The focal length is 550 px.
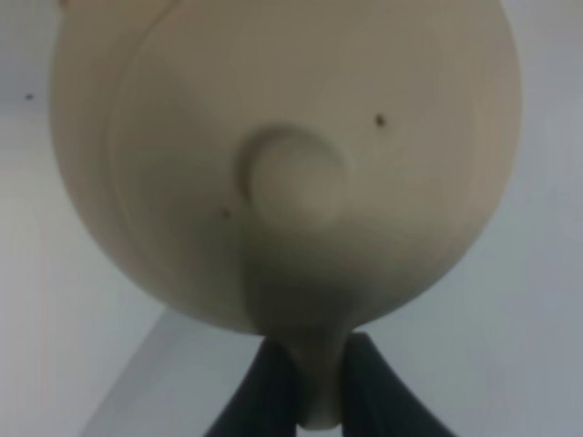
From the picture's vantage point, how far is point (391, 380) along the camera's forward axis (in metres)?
0.096

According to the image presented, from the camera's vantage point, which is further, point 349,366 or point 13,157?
point 13,157

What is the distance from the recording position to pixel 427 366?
44.4cm

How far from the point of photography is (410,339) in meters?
0.435

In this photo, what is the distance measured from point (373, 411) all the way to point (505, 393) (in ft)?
1.360

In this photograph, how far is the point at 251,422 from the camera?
0.084 metres

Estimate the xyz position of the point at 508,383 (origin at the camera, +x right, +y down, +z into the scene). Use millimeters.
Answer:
(172, 131, 447)

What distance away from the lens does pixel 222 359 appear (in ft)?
1.554

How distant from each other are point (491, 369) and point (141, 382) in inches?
11.38

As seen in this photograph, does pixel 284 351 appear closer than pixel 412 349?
Yes

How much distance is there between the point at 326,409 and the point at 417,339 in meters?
0.343

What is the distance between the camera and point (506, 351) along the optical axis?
1.428 feet

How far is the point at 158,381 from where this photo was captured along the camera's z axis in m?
0.482

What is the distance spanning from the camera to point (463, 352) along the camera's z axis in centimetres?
43.7

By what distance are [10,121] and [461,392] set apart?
38.5 cm

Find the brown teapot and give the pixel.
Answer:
[291,155]

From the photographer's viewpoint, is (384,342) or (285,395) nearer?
(285,395)

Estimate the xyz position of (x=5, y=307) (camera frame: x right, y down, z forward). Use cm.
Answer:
(-15.9, 4.9, 30.9)
